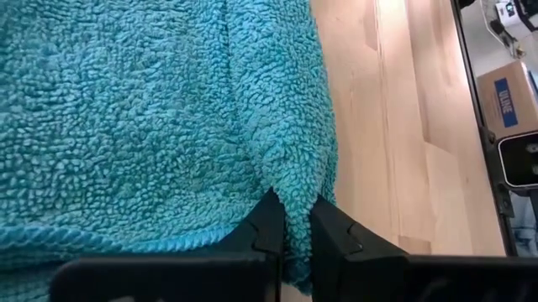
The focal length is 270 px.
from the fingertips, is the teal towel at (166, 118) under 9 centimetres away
yes

